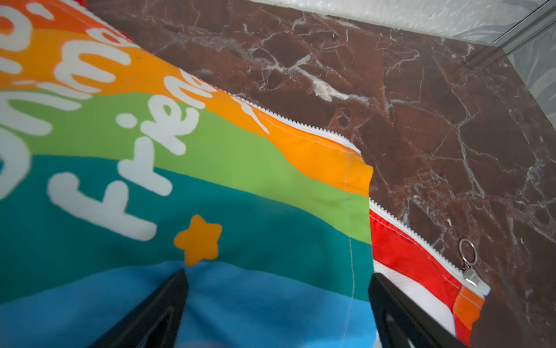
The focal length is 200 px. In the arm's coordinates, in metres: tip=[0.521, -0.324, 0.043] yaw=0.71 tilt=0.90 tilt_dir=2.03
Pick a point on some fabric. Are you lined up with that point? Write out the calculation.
Fabric: at (153, 178)
Going straight down, the gripper lands at: (261, 281)
Gap right in the picture: about -0.059 m
Gap up in the picture: about 0.043 m
Picture right, in the arm's axes = (cos(yaw), sin(yaw)) = (cos(0.71), sin(0.71)) = (0.758, 0.652)
Picture up, in the arm's axes = (-sin(yaw), cos(yaw)) = (-0.652, 0.758)
Move = gap right * picture right + gap up * picture up = -0.059 * (0.758, 0.652) + 0.043 * (-0.652, 0.758) = (-0.073, -0.006) m
New position = tip + move = (0.521, -0.324) + (-0.073, -0.006) = (0.448, -0.330) m
Distance to move = sqrt((-0.073)^2 + (-0.006)^2) = 0.073 m
Lined up (within 0.02 m)? 0.073 >= 0.02, so no
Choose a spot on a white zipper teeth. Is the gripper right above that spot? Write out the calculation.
White zipper teeth: at (375, 207)
Going straight down, the gripper lands at: (261, 281)
Gap right in the picture: about 0.092 m
Gap up in the picture: about 0.047 m
Picture right, in the arm's axes = (cos(yaw), sin(yaw)) = (cos(0.71), sin(0.71)) = (0.758, 0.652)
Picture up, in the arm's axes = (-sin(yaw), cos(yaw)) = (-0.652, 0.758)
Move = gap right * picture right + gap up * picture up = 0.092 * (0.758, 0.652) + 0.047 * (-0.652, 0.758) = (0.039, 0.096) m
New position = tip + move = (0.521, -0.324) + (0.039, 0.096) = (0.560, -0.228) m
Distance to move = sqrt(0.039^2 + 0.096^2) = 0.104 m
Lined up (within 0.02 m)? 0.104 >= 0.02, so no
